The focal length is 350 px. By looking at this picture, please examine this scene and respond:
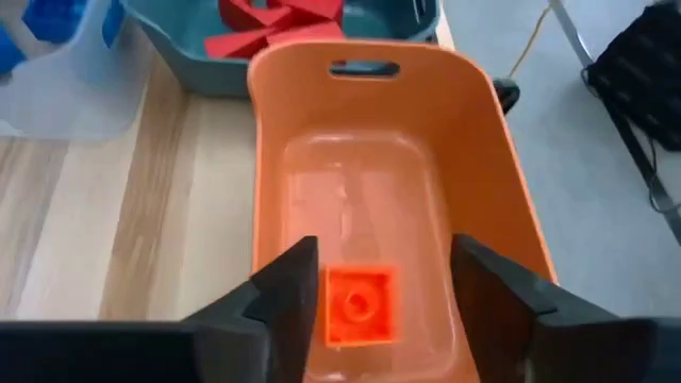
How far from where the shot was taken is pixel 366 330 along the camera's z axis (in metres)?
0.176

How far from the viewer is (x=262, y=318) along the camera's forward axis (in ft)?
0.204

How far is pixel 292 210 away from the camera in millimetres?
238

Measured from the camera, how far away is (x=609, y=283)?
117.9 cm

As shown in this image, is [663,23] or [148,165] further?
[663,23]

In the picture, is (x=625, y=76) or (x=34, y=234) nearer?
(x=34, y=234)

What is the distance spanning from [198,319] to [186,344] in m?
0.024

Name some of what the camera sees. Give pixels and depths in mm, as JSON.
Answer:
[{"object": "orange block", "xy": [359, 304], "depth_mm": 183}, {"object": "orange tray", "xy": [484, 181], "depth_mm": 207}]

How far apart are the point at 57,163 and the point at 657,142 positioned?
200.8 cm

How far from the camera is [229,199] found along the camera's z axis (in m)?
0.238

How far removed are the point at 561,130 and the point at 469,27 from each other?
2.149ft

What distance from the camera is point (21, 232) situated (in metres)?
0.211

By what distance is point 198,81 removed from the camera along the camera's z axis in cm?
25.5

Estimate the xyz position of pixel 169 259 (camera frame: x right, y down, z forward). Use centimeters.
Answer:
(-11.2, 4.0, 21.6)

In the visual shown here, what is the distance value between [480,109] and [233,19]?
209 mm

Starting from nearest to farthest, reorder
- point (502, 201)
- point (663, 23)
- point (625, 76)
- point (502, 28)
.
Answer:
point (502, 201)
point (663, 23)
point (625, 76)
point (502, 28)

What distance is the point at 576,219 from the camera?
4.183 feet

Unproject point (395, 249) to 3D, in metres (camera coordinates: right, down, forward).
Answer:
(0.032, 0.037, 0.234)
